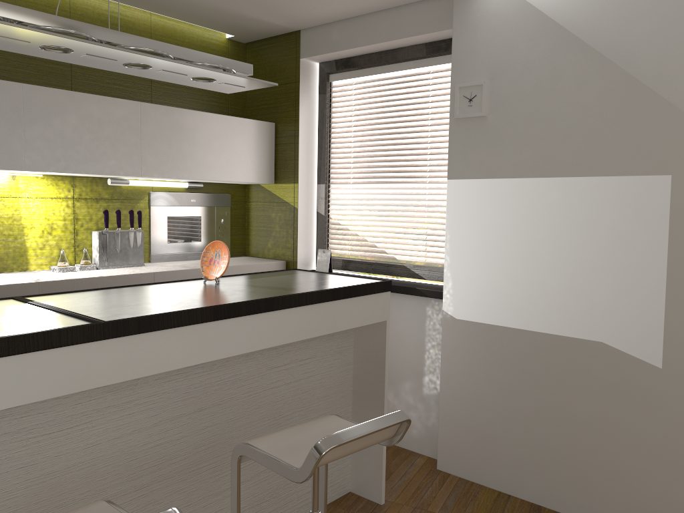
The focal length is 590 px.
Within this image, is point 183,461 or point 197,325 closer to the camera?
point 197,325

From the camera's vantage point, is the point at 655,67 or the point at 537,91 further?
the point at 537,91

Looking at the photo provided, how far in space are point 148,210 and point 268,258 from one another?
93 centimetres

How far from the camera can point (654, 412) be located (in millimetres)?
2624

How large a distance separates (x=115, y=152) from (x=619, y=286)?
2707 millimetres

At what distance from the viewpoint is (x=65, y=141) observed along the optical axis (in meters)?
3.11

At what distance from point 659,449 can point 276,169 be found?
2.90 m

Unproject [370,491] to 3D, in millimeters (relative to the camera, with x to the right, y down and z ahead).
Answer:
(144, 1193, 3011)

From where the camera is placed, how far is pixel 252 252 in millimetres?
4480

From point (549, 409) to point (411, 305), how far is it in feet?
3.25

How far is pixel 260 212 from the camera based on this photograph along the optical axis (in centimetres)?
440

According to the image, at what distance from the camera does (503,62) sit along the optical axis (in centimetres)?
299

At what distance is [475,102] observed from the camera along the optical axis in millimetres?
3084

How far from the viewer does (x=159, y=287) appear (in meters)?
2.52

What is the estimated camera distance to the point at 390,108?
1255cm

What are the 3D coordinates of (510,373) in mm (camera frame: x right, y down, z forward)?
(871, 602, 3058)

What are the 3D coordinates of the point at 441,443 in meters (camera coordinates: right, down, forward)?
(0.57, 1.06, 3.35)

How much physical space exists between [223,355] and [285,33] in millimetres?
2760

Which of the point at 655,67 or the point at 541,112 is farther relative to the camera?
the point at 541,112

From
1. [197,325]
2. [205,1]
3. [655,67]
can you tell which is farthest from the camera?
[205,1]

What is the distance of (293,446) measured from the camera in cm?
185

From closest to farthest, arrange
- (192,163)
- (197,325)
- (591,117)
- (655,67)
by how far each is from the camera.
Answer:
(197,325) < (655,67) < (591,117) < (192,163)

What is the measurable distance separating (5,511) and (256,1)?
9.39 feet
